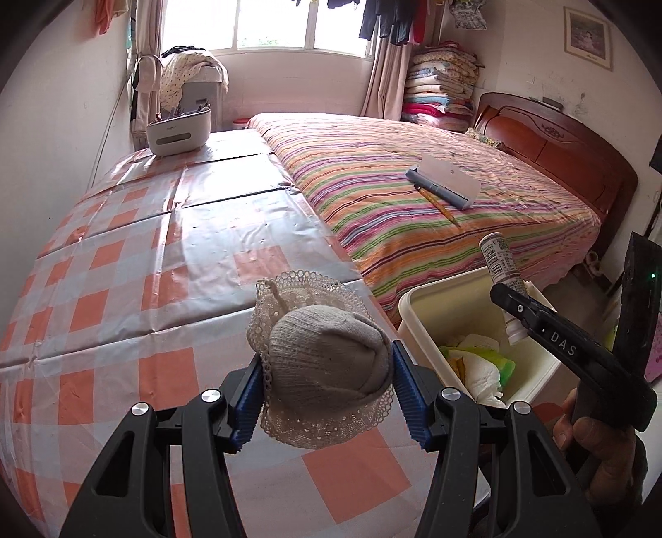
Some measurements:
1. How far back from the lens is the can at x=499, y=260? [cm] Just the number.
19.2
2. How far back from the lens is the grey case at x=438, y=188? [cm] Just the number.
44.2
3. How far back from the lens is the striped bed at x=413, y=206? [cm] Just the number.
40.4
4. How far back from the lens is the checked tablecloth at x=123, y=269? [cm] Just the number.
24.2
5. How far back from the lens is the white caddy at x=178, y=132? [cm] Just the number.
53.6
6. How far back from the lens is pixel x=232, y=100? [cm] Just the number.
188.5
